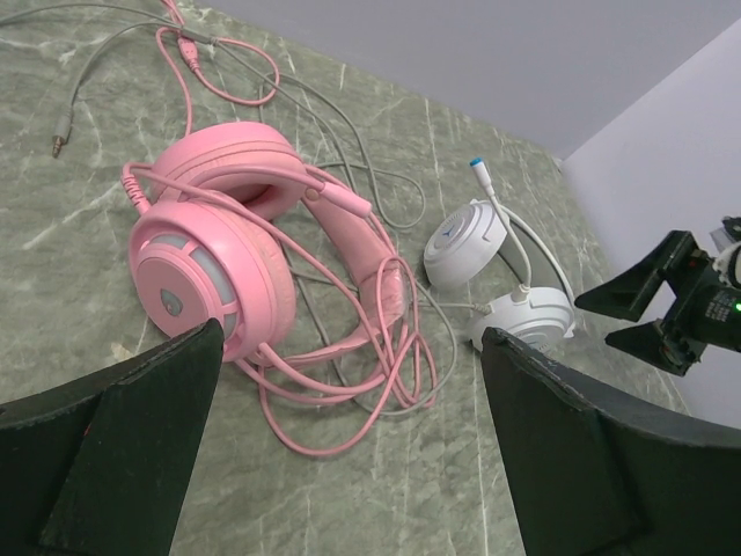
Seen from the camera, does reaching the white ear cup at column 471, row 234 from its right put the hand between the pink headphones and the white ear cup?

no

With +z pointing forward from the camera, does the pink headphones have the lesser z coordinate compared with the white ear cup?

yes

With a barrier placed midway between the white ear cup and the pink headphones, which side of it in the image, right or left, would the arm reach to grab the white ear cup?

right

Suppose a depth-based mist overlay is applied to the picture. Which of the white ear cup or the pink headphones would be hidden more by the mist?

the white ear cup

